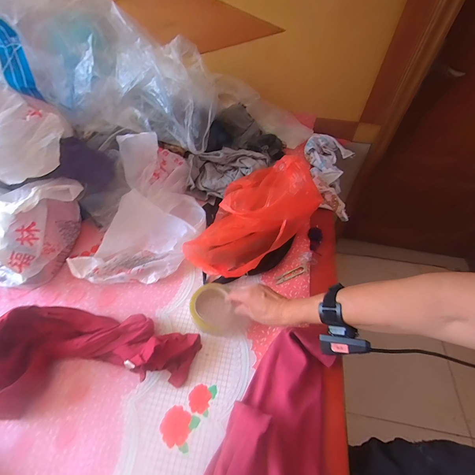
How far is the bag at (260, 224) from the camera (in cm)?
65.5
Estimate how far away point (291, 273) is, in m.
0.637
